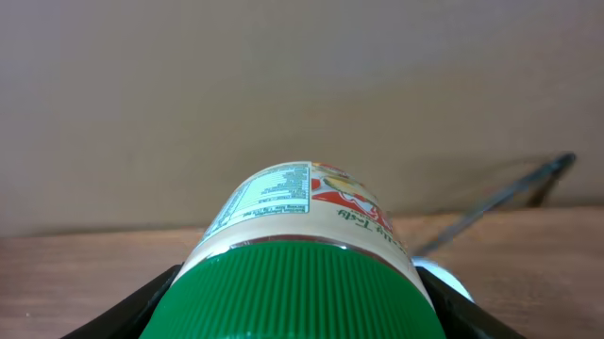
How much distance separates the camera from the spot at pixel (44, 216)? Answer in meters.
0.425 meters
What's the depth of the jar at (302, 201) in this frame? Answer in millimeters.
78 millimeters
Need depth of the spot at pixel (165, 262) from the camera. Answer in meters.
0.332 meters
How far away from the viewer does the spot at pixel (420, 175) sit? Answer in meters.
0.216 meters
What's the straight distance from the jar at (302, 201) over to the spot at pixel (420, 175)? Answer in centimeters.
16.2 centimeters
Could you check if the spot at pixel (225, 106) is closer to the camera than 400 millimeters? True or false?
True
